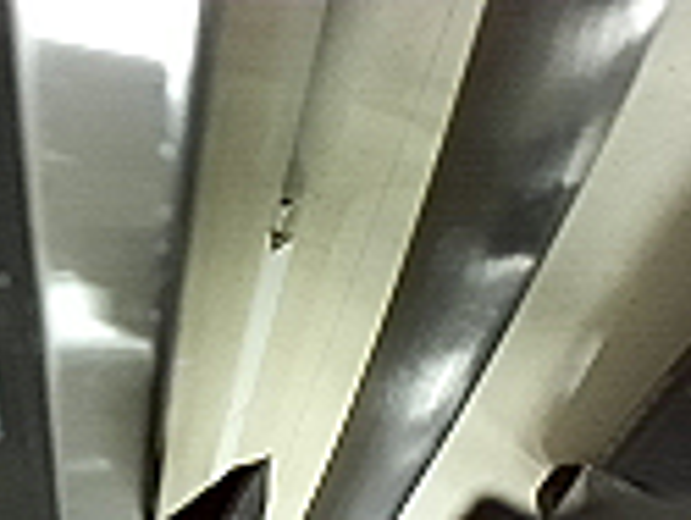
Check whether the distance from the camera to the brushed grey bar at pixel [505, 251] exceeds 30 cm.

Nope.

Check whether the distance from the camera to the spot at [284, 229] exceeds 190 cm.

Nope.

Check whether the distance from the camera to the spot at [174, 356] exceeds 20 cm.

Nope.

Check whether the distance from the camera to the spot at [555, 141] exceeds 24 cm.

Nope.

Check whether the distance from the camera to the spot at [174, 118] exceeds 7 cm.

Yep.

